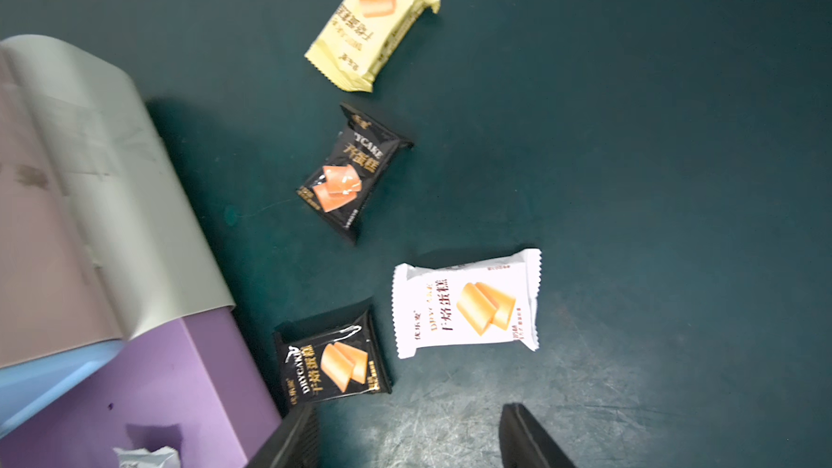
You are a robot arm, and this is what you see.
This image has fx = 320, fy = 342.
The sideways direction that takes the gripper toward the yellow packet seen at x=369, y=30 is left.
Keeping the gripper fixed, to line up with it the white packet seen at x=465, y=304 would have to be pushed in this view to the left.
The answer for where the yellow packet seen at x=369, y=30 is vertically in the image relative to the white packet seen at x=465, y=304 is up.
